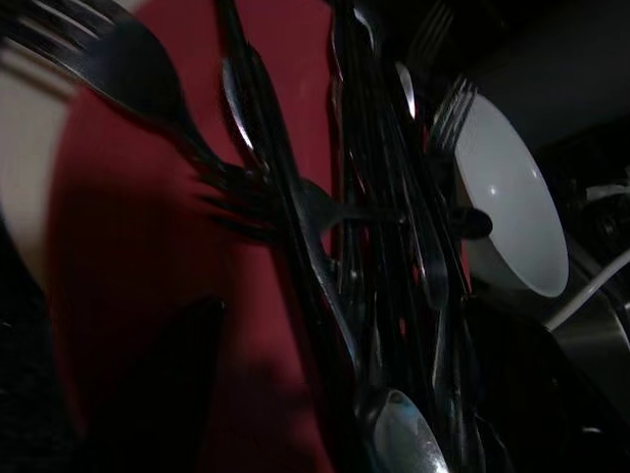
**Question:** Can you see whether the point at (x=153, y=284) or the point at (x=374, y=320) is farther from the camera?
**Answer:** The point at (x=374, y=320).

**Question:** How distant is the point at (x=153, y=284) from the point at (x=343, y=179), in cm?
**Answer:** 7.7 centimetres.

**Question:** Okay, the point at (x=185, y=202) versus the point at (x=354, y=237): which one's closer to the camera?
**Answer:** The point at (x=185, y=202).

**Question:** Which has the larger depth value, the point at (x=343, y=179) or the point at (x=227, y=233)?
**Answer:** The point at (x=343, y=179).

